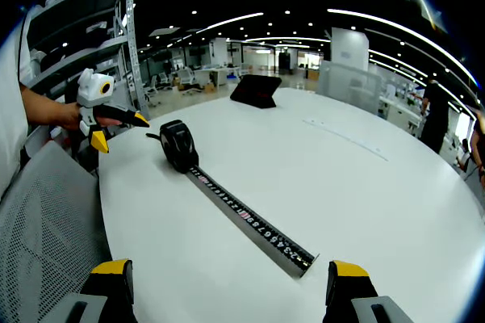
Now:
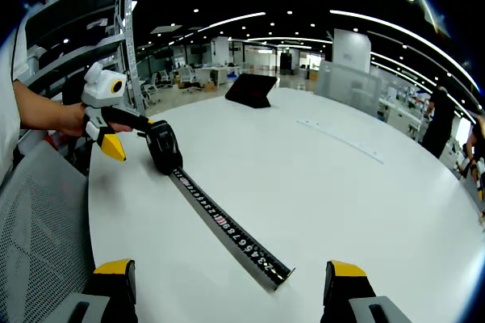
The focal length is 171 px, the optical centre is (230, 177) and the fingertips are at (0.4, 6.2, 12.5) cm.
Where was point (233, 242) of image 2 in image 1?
[259, 234]
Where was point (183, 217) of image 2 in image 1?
[205, 213]
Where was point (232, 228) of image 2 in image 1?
[256, 221]
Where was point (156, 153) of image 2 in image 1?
[172, 152]
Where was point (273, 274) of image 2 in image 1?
[299, 261]
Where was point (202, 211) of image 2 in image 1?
[224, 206]
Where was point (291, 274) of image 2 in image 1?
[316, 260]
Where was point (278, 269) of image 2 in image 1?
[303, 256]
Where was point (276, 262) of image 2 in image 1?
[301, 250]
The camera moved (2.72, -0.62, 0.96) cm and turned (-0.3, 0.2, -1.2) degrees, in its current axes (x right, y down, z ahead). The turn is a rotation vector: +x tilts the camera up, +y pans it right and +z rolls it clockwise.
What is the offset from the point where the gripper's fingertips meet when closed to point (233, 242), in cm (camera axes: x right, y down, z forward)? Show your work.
Same point in image 1: (259, 234)
Lens distortion: small
Corrected for the turn = (259, 234) rotated by (0.3, -0.2, 1.2) degrees = (257, 234)
Parallax in x = 257 − 233 = 24 px
Pixels from centre = 257 − 230 = 27 px
Depth = (focal length × move right − pixels from centre × move ahead) ÷ parallax = (171 × 2.72 − 27 × 0.96) ÷ 24 = (465.12 − 25.92) ÷ 24 = 439.2 ÷ 24 = 18.3 cm
Right of the camera ≈ 0.3 cm
Down from the camera ≈ 7.4 cm
From the fingertips = (right, down, depth) − fingertips = (0.3, 7.4, 18.3) − (0.4, 6.2, 12.5) = (-0.1, 1.2, 5.8) cm
If I closed now, would that point be between the fingertips? no
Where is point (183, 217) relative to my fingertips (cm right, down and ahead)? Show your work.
Same point in image 1: (205, 213)
Lens distortion: too large to triangulate
Depth ≈ 21.6 cm
Right of the camera ≈ -6.3 cm
Down from the camera ≈ 5.4 cm
From the fingertips = (right, down, depth) − fingertips = (-6.3, 5.4, 21.6) − (0.4, 6.2, 12.5) = (-6.7, -0.8, 9.1) cm
If I closed now, would that point be between the fingertips? no
